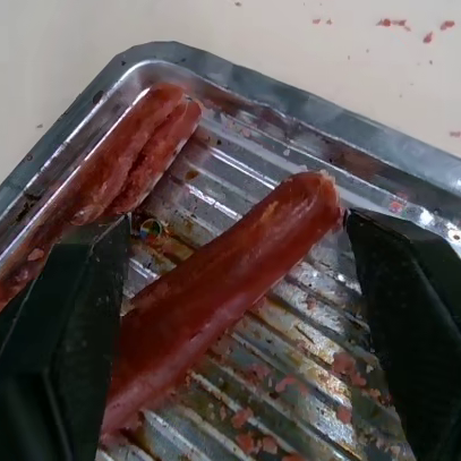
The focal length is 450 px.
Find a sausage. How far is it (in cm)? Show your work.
Pixel: (178, 316)
Edges: (176, 268), (231, 325)
Size in pixels = sqrt((231 - 176)^2 + (325 - 268)^2) = 79 px
Real size: about 1.8 cm
Distance = focal length * real size / size in pixels = 450 * 1.8 / 79 = 10.3 cm
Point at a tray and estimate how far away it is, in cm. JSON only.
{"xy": [264, 129], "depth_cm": 13.1}
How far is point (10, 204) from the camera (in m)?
0.125
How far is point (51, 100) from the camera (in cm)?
15.7
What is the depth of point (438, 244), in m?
0.078
